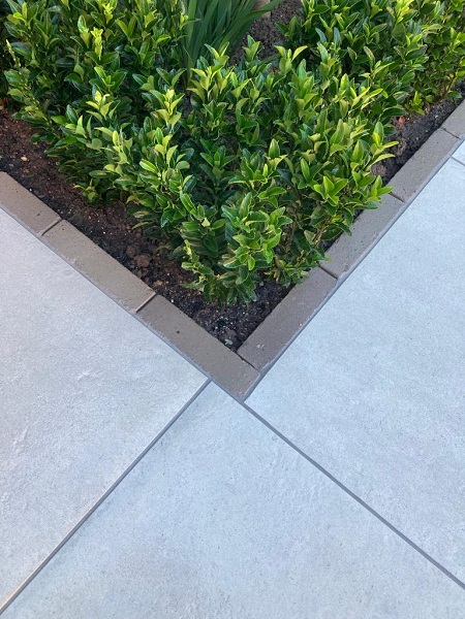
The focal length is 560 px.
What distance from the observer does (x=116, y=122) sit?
2.04 meters

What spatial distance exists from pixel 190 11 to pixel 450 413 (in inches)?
77.5

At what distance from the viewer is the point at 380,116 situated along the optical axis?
7.63ft

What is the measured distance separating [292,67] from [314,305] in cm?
98

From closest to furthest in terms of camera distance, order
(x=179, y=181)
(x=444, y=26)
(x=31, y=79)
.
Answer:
(x=179, y=181)
(x=31, y=79)
(x=444, y=26)

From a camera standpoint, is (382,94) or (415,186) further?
(415,186)

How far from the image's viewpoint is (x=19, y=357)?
2.24m

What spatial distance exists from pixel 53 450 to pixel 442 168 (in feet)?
7.80

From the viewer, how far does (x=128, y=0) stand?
2.15 meters

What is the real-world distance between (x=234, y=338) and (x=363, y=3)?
5.16ft

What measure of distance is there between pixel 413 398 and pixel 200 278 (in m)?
1.01

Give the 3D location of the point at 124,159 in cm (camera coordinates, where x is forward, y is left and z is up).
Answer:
(188, 36, 51)

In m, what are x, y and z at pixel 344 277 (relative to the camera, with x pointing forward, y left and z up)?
(2.59, -0.52, 0.15)

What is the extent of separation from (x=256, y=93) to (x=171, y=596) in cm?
176

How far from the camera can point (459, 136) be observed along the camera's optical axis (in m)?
3.09

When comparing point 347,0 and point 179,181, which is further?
point 347,0

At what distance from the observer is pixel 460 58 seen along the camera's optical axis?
9.35 feet

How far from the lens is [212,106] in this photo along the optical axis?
6.40ft

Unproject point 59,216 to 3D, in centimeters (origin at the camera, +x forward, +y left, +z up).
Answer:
(258, 80, 43)

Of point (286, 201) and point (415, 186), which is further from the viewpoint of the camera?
point (415, 186)

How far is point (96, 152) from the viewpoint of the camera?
211cm

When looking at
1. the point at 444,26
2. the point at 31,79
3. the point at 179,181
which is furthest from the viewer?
the point at 444,26

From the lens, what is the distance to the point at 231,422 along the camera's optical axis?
2186 mm
